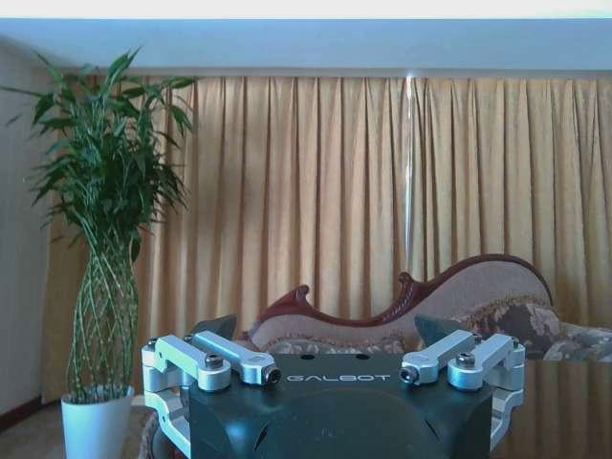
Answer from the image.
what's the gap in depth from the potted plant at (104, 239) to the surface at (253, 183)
2.4 feet
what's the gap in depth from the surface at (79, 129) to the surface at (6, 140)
1.3 feet
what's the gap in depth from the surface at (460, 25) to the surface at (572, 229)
2.3 feet
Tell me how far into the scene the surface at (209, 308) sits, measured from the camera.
8.6 feet
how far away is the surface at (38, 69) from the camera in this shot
8.1 feet
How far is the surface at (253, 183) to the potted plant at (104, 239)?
3.5 feet
